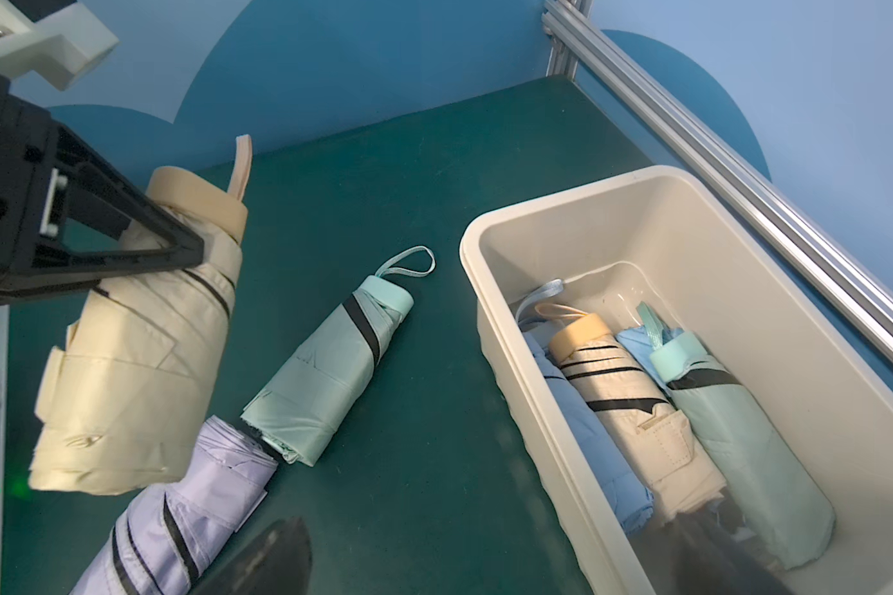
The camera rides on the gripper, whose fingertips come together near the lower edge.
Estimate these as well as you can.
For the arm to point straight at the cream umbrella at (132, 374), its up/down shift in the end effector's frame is 1.1 in down.
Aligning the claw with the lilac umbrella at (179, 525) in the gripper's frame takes 8.2 in left and 6.6 in down.
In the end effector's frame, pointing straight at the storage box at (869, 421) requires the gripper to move down.
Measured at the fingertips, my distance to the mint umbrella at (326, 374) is 11.8 in.
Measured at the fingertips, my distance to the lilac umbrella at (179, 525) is 11.8 in.
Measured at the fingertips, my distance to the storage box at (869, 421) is 13.0 in.
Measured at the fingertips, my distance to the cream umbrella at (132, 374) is 7.6 in.
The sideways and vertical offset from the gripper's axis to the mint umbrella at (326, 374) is 5.3 in left and 4.8 in down.
